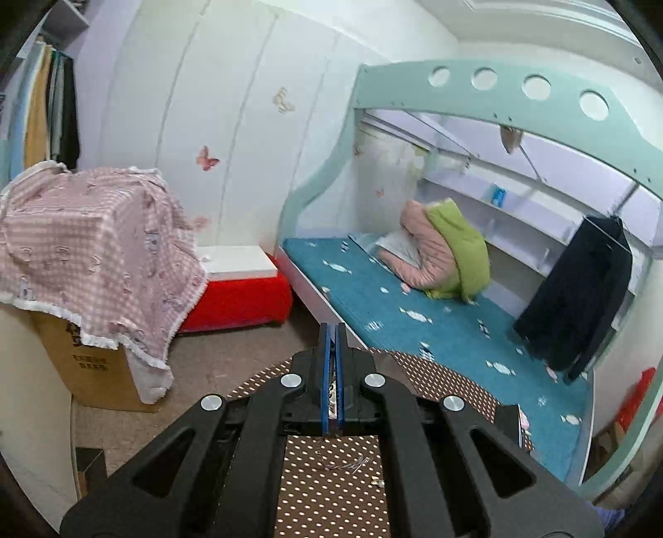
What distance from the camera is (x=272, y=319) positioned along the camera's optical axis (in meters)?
1.424

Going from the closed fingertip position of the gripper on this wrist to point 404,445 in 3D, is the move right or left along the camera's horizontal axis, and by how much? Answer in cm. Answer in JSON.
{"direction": "right", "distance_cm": 1.8}

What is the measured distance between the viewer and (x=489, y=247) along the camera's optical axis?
1.570 m

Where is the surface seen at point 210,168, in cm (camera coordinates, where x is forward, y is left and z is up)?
(115.7, 63.2, 51.2)

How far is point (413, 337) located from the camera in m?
1.014

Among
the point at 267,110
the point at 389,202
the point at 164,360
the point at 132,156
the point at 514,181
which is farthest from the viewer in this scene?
the point at 389,202

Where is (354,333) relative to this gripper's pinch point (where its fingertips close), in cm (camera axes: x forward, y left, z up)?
(87.4, -9.5, -23.7)

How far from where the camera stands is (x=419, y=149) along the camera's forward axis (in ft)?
5.990

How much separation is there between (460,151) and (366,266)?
4.081 ft

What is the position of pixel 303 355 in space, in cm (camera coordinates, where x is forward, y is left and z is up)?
(9.8, 1.1, -3.6)

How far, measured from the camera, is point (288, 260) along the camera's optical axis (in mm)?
1478

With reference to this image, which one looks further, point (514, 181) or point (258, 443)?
point (514, 181)

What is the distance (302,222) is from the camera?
5.295 feet

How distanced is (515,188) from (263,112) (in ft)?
5.580

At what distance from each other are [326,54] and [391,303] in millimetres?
1472

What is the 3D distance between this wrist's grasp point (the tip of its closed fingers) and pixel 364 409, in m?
0.063

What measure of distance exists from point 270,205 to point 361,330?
36.09 inches

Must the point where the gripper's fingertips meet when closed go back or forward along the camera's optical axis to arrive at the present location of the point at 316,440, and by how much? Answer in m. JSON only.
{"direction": "forward", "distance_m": 0.149}

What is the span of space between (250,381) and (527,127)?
41.68 inches

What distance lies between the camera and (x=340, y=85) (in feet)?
4.145

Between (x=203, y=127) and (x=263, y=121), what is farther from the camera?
(x=263, y=121)

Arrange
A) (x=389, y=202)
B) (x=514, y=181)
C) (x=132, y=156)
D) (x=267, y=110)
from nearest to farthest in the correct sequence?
1. (x=132, y=156)
2. (x=267, y=110)
3. (x=514, y=181)
4. (x=389, y=202)

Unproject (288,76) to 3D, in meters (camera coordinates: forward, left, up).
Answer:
(1.092, 0.236, 1.039)

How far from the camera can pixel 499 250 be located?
150.5 cm

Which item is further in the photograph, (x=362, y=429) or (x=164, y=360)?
(x=164, y=360)

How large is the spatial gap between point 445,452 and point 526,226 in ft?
5.932

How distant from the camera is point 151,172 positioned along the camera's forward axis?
0.838 metres
